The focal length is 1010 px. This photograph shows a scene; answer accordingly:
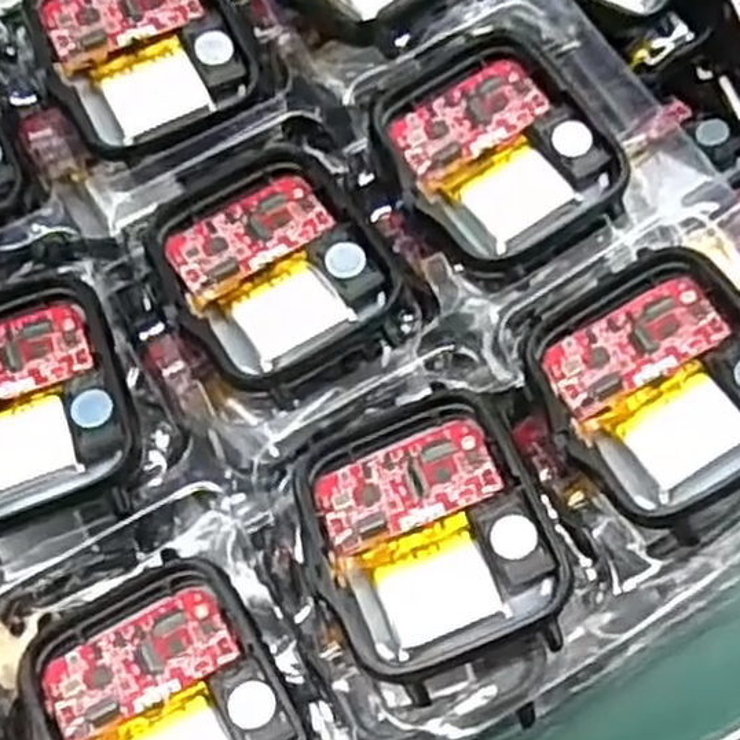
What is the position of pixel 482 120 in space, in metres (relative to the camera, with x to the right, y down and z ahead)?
(0.022, -0.047, 0.199)

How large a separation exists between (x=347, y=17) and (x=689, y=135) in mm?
91

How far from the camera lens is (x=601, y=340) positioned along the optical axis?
0.582ft

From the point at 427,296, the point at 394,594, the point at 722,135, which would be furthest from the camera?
the point at 722,135

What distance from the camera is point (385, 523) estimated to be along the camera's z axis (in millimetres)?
167

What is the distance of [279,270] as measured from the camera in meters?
0.19

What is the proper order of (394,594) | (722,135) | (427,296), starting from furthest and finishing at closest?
(722,135)
(427,296)
(394,594)

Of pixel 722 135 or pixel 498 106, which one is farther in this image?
pixel 722 135

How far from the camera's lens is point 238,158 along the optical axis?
0.20m

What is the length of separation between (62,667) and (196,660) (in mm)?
21

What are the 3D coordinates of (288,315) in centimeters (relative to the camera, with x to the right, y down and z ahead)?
(-1.5, -1.0, 18.4)

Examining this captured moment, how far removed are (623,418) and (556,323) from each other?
0.069 ft

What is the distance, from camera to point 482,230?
0.19 metres

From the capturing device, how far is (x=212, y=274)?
18.6 centimetres

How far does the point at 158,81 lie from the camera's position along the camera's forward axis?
204mm

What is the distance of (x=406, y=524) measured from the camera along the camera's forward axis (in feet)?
0.55

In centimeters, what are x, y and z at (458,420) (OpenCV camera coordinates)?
(1.5, 0.9, 17.2)

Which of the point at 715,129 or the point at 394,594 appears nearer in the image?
the point at 394,594

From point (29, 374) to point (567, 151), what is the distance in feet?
0.35

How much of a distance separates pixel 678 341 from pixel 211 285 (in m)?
0.08

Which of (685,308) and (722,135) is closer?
(685,308)

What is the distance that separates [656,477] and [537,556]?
0.99 inches

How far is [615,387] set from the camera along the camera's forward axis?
0.17m
